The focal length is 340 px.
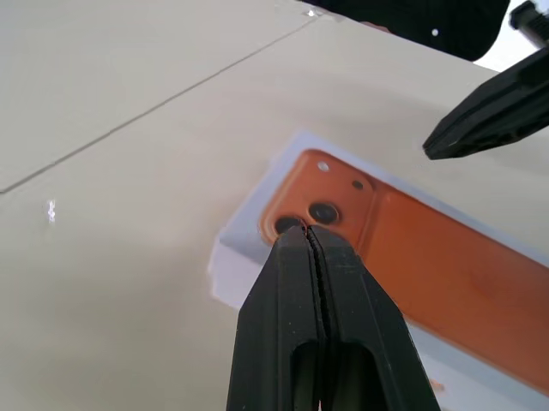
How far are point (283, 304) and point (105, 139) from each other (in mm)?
209

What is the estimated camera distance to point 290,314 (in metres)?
0.061

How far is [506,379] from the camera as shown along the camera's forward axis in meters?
0.119

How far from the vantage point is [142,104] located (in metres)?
0.261

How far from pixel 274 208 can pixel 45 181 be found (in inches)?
5.45

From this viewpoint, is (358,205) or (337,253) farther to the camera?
(358,205)

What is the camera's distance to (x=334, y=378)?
0.200ft

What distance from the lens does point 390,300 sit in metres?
0.066

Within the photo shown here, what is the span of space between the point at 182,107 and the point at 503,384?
25.8 centimetres

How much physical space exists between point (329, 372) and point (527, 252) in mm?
160

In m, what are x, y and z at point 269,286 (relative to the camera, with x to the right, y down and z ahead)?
(-0.001, 0.016, 0.068)

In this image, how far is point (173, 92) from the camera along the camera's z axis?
28.2cm

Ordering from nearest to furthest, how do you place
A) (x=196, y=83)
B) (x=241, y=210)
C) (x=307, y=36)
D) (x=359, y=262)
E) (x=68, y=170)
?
(x=359, y=262), (x=241, y=210), (x=68, y=170), (x=196, y=83), (x=307, y=36)

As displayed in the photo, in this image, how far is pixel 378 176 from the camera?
0.179m

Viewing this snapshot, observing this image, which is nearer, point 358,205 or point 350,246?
point 350,246

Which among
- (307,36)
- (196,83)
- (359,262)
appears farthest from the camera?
(307,36)

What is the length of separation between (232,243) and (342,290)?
0.223ft

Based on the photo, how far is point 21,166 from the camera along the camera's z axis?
0.195 metres

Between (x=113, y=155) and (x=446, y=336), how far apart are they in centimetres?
20.6

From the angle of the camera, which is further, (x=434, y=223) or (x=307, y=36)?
(x=307, y=36)

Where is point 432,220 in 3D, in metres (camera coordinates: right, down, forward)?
(0.079, 0.007, 0.170)

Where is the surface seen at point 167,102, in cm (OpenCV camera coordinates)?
(-8.5, -8.4, 27.0)

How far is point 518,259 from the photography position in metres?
0.164
